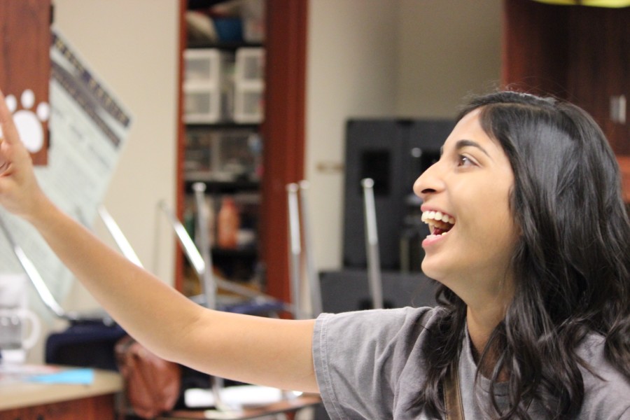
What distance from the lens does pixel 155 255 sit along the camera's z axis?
381 cm

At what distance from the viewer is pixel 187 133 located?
219 inches

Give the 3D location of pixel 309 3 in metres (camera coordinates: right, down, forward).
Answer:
(-0.03, -1.06, 4.85)

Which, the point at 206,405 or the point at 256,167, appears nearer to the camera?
the point at 206,405

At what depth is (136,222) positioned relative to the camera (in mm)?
3684

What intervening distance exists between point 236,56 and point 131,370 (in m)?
2.77

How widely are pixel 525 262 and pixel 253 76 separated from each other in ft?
13.0

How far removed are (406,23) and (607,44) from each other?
5.37 ft

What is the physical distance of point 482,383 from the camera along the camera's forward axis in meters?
1.28

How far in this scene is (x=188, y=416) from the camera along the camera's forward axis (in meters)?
2.96

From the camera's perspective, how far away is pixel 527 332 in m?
1.25

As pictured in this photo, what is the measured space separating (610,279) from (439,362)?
0.26 meters

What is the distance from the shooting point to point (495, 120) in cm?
132

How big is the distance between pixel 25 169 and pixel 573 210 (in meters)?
0.75

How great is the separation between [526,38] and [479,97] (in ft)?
9.79

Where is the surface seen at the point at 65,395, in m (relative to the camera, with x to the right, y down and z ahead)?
(-0.68, 0.51, 2.56)

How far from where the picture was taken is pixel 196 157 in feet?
18.3

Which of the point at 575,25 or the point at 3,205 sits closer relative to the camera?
the point at 3,205

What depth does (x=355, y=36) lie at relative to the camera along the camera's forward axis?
5336mm

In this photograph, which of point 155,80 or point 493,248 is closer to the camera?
point 493,248

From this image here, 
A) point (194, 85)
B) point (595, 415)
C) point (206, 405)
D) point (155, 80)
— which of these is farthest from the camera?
point (194, 85)

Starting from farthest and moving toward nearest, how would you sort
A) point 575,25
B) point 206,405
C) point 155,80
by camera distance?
1. point 575,25
2. point 155,80
3. point 206,405

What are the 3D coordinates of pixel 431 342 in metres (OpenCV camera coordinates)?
(0.17, 0.20, 1.38)
